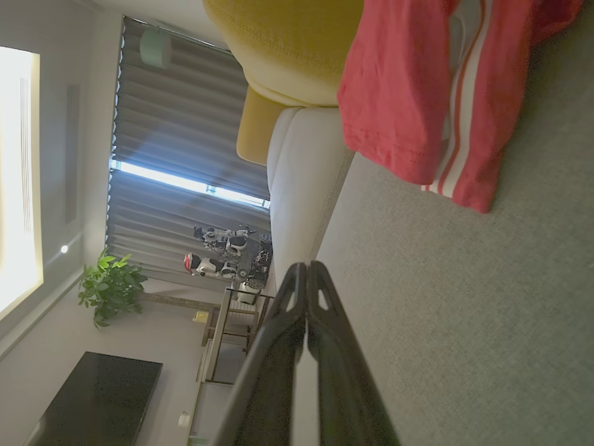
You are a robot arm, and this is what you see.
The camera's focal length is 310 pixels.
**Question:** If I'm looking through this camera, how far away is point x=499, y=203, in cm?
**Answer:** 16.4

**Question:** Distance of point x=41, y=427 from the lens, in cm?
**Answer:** 213.5

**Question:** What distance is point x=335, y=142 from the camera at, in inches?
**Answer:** 27.1

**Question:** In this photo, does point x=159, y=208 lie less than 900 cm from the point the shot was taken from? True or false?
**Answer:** true

